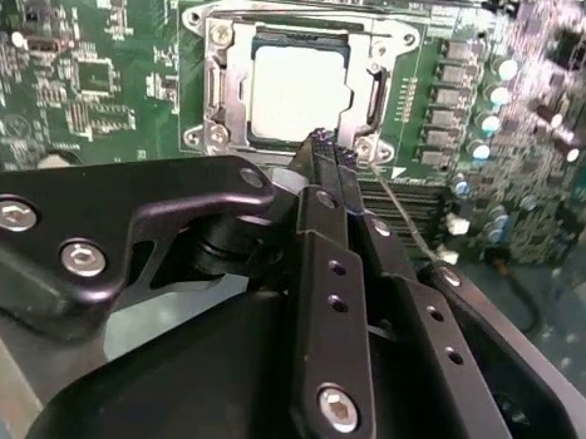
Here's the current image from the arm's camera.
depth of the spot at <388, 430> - 73 mm
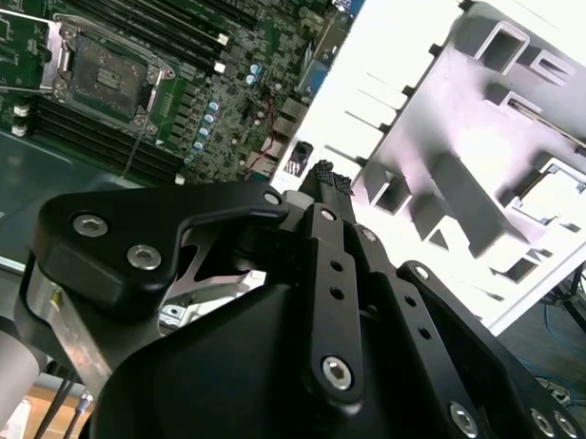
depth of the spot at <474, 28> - 297 mm
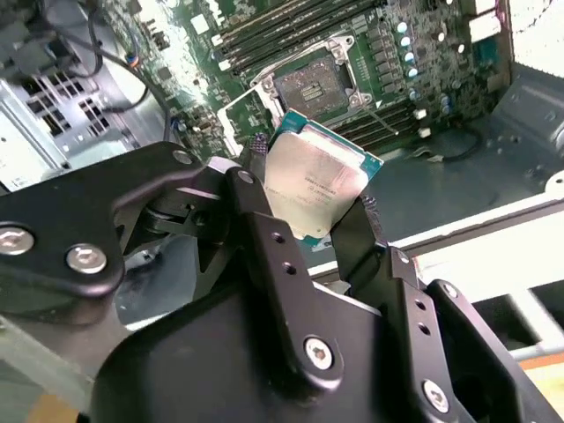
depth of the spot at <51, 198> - 69 mm
